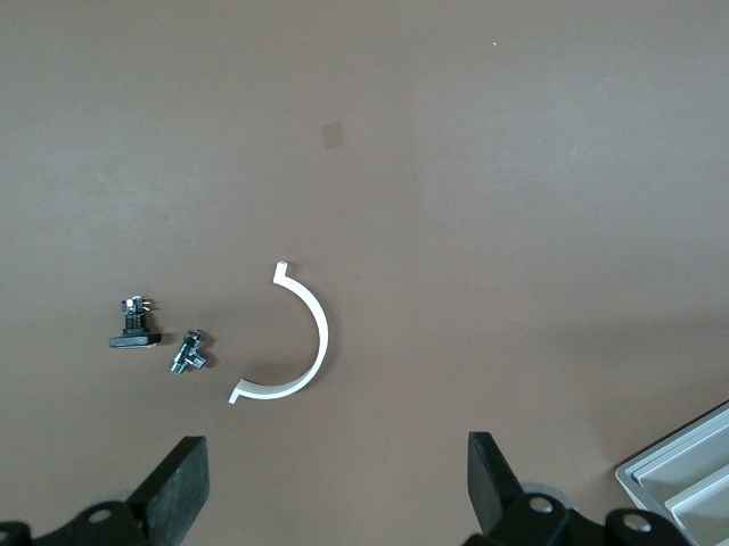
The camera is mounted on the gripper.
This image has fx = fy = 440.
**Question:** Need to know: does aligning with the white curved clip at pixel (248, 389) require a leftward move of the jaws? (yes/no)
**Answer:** yes

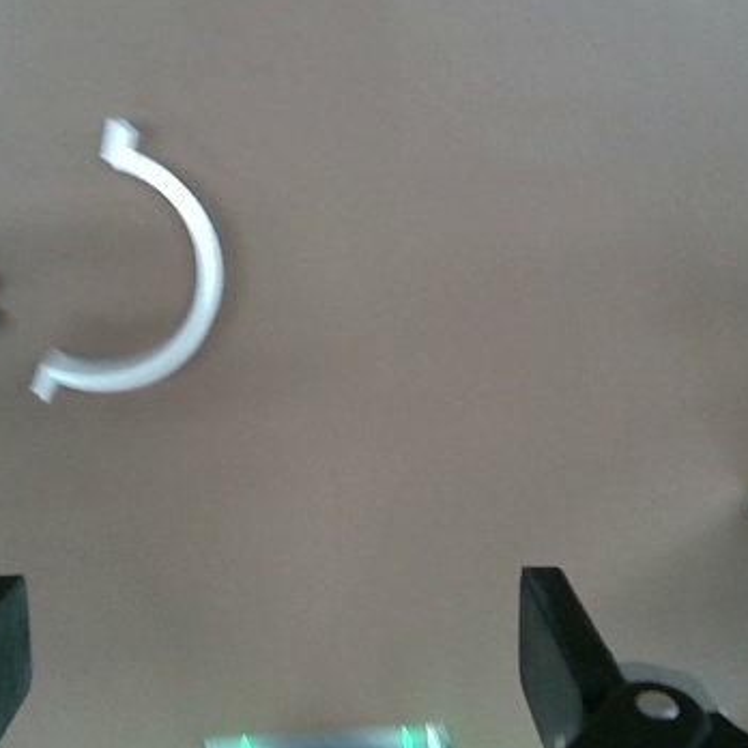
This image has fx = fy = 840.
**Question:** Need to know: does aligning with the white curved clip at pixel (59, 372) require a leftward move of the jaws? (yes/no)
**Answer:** yes

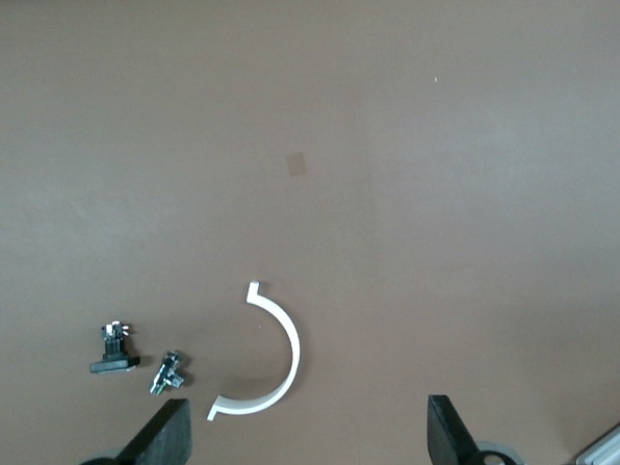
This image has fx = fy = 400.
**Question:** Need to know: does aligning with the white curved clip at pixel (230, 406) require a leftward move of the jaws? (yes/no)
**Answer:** yes

